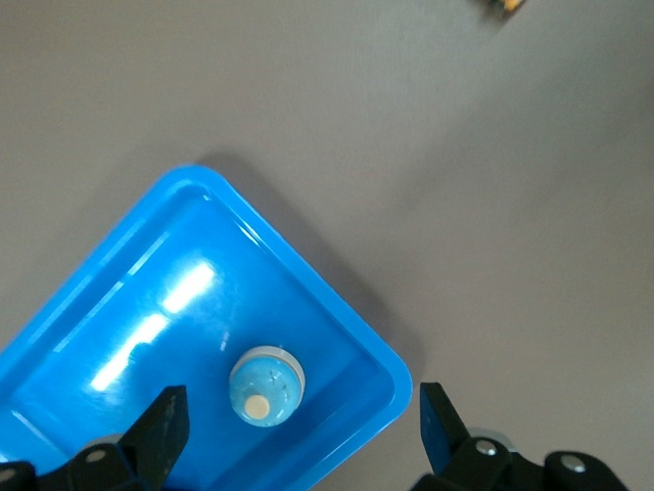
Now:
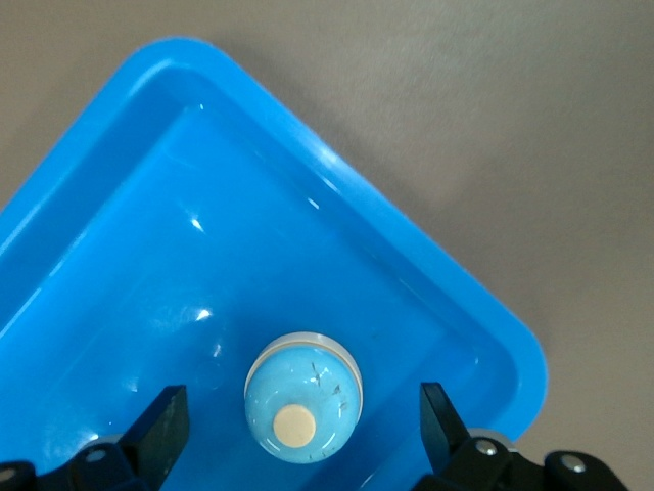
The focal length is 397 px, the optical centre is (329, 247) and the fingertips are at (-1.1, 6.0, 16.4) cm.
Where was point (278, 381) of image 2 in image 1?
[249, 379]
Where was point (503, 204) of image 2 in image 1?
[404, 277]
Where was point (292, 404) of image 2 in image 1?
[256, 394]
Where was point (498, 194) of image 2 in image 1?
[402, 271]
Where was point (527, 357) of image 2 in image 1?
[399, 377]
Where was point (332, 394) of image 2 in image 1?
[281, 389]
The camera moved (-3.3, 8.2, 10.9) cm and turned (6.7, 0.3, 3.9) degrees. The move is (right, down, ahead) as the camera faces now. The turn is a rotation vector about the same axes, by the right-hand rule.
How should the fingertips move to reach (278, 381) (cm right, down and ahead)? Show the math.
Same point in image 1: (249, 379)
Lens distortion: small
Corrected for the turn = (249, 379) rotated by (-6.7, -0.3, -3.9) degrees = (254, 439)
Disparity in y = 439 − 381 = 58 px
Pixels from centre = 439 − 247 = 192 px
Depth = (focal length × move down − pixels from centre × move ahead) / disparity = (397 × 8.2 − 192 × 10.9) / 58 = (3255.4 − 2092.8) / 58 = 1162.6 / 58 = 20.0 cm
Right of the camera = (x − centre x) × depth / focal length = (278 − 329) × 20.0 / 397 = -2.6 cm
Down from the camera = (y − centre y) × depth / focal length = (381 − 247) × 20.0 / 397 = 6.8 cm
From the fingertips = (right, down, depth) − fingertips = (-2.6, 6.8, 20.0) − (-1.1, 6.0, 16.4) = (-1.5, 0.8, 3.6) cm
If I closed now, would that point be between the fingertips? no
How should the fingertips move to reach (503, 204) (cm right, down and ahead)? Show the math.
Same point in image 1: (404, 277)
Lens distortion: small
Corrected for the turn = (404, 277) rotated by (-6.7, -0.3, -3.9) degrees = (406, 319)
Disparity in y = 319 − 204 = 115 px
Pixels from centre = 319 − 247 = 72 px
Depth = (focal length × move down − pixels from centre × move ahead) / disparity = (397 × 8.2 − 72 × 10.9) / 115 = (3255.4 − 784.8) / 115 = 2470.6 / 115 = 21.5 cm
Right of the camera = (x − centre x) × depth / focal length = (503 − 329) × 21.5 / 397 = 9.4 cm
Down from the camera = (y − centre y) × depth / focal length = (204 − 247) × 21.5 / 397 = -2.3 cm
From the fingertips = (right, down, depth) − fingertips = (9.4, -2.3, 21.5) − (-1.1, 6.0, 16.4) = (10.5, -8.3, 5.1) cm
If I closed now, would that point be between the fingertips? no
